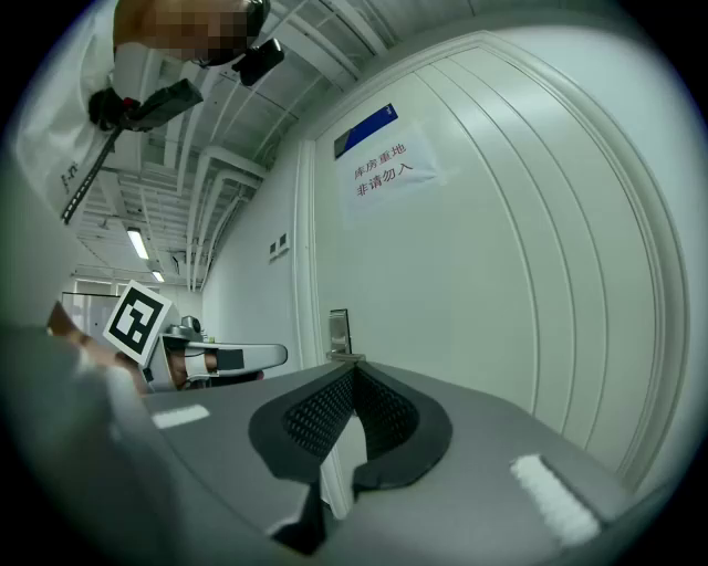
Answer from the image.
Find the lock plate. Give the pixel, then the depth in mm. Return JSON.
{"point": [340, 333], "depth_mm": 485}
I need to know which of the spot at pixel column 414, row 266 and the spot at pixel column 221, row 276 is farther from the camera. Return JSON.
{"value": "spot at pixel column 221, row 276"}
